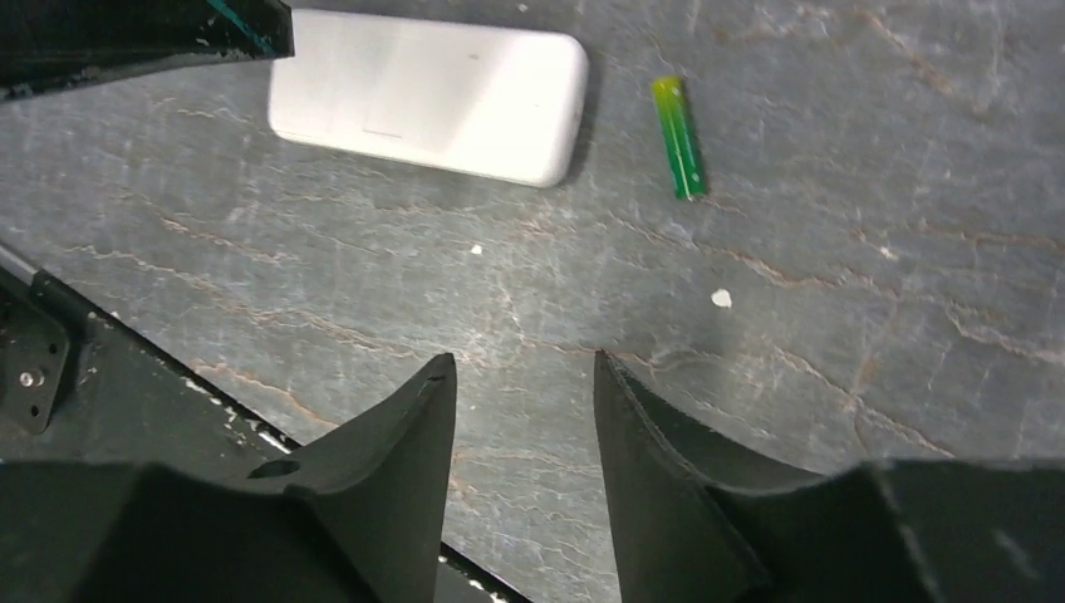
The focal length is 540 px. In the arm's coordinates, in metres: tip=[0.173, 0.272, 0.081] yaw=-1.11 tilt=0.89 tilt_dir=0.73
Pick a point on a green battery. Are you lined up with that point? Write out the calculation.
Green battery: pixel (667, 88)
Going straight down, the gripper lands at: (580, 339)
Error right in the picture: about 0.034 m
Error up in the picture: about 0.091 m
Picture right, in the arm's axes = (cos(yaw), sin(yaw)) = (cos(-1.11), sin(-1.11)) = (0.445, -0.896)
Picture up, in the arm's axes = (-sin(yaw), cos(yaw)) = (0.896, 0.445)
Move = error right * picture right + error up * picture up = 0.034 * (0.445, -0.896) + 0.091 * (0.896, 0.445) = (0.097, 0.010) m
Goal = tip + move = (0.173, 0.272) + (0.097, 0.010) = (0.270, 0.282) m
Length of the move = sqrt(0.097^2 + 0.010^2) = 0.098 m
Lined up (within 0.02 m)? 0.098 >= 0.02, so no
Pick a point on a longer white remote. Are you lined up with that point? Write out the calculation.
Longer white remote: pixel (452, 97)
Going straight down, the gripper lands at: (580, 339)
Error right in the picture: about -0.045 m
Error up in the picture: about 0.094 m
Picture right, in the arm's axes = (cos(yaw), sin(yaw)) = (cos(-1.11), sin(-1.11)) = (0.445, -0.896)
Picture up, in the arm's axes = (-sin(yaw), cos(yaw)) = (0.896, 0.445)
Move = error right * picture right + error up * picture up = -0.045 * (0.445, -0.896) + 0.094 * (0.896, 0.445) = (0.064, 0.082) m
Goal = tip + move = (0.173, 0.272) + (0.064, 0.082) = (0.237, 0.354) m
Length of the move = sqrt(0.064^2 + 0.082^2) = 0.104 m
Lined up (within 0.02 m)? 0.104 >= 0.02, so no
